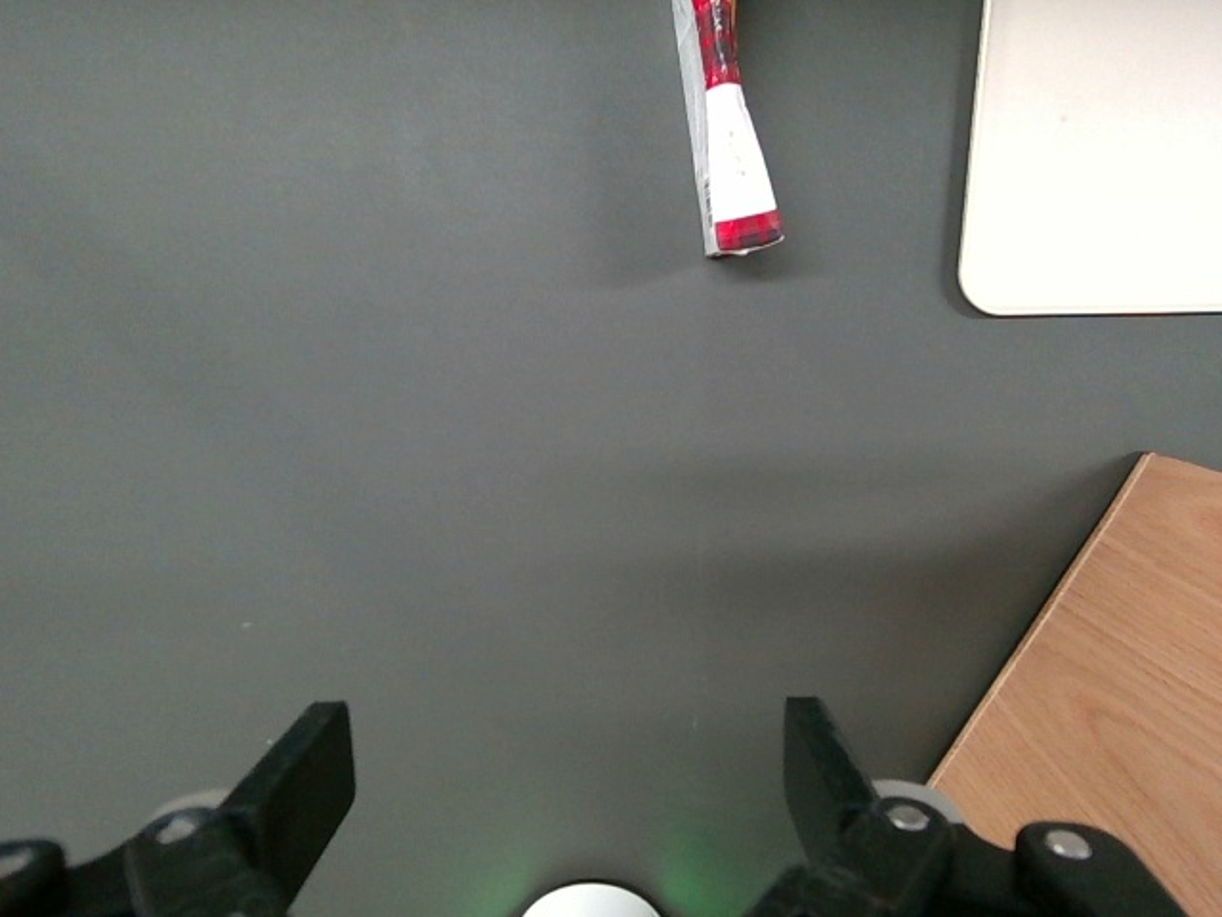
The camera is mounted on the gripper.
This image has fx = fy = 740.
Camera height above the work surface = 56.6 centimeters
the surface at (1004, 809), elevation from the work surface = 10.0 centimeters
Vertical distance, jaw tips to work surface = 42.1 centimeters
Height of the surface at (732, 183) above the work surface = 10.1 centimeters
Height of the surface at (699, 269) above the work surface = 0.0 centimeters
